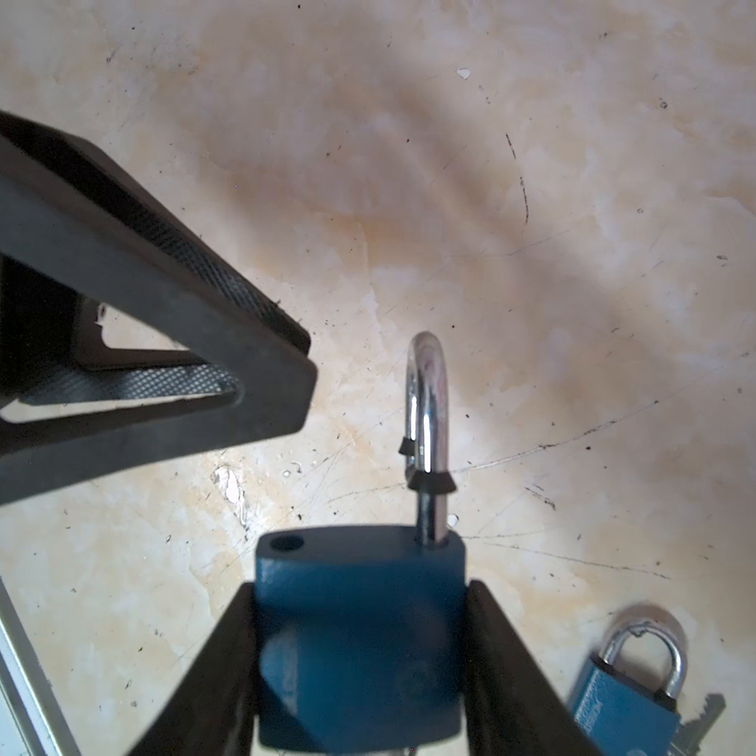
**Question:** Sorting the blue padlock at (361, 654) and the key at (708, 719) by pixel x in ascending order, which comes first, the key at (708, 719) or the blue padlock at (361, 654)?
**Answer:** The blue padlock

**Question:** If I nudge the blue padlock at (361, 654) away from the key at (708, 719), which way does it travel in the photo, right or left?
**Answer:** Left

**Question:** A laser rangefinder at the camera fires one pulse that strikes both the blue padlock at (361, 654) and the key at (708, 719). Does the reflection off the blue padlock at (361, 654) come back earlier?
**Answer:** Yes

